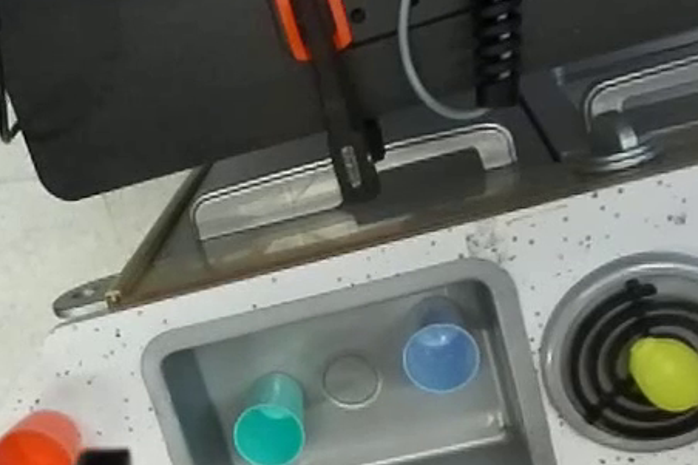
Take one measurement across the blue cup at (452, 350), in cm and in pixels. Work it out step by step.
True size ≈ 4.9 cm
Opposite edges: (409, 335), (480, 361)
Size in the image = √((480 - 409)² + (361 - 335)²) = 76 px
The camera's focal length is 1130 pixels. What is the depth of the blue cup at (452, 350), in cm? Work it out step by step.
Depth = focal length · true size / size in the image = 1130 · 4.9 / 76 = 72.9 cm
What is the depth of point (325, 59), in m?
0.520
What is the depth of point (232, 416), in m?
0.852
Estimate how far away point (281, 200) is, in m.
0.858
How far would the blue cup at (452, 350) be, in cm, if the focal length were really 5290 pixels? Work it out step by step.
Depth = focal length · true size / size in the image = 5290 · 4.9 / 76 = 341.1 cm
